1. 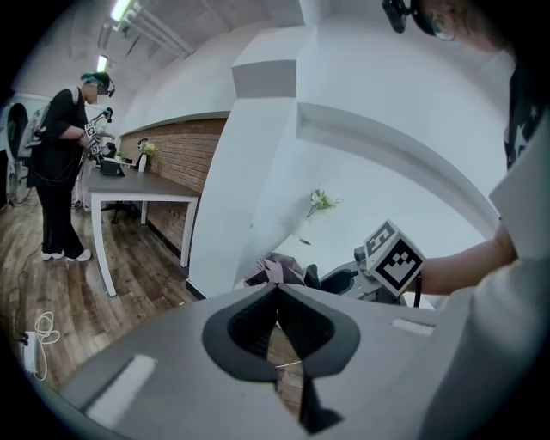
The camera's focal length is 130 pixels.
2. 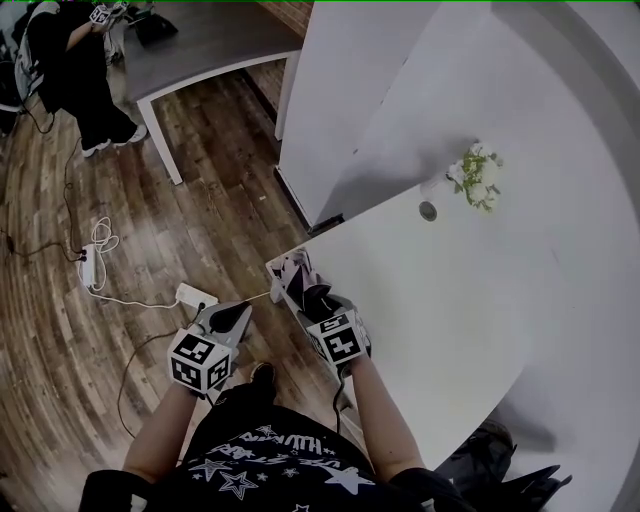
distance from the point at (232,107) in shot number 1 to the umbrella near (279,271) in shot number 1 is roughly 1.07 m
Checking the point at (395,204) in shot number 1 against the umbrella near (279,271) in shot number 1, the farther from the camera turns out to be the point at (395,204) in shot number 1.
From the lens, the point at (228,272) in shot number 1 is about 0.73 m away.
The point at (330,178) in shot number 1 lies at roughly 0.68 m from the camera.
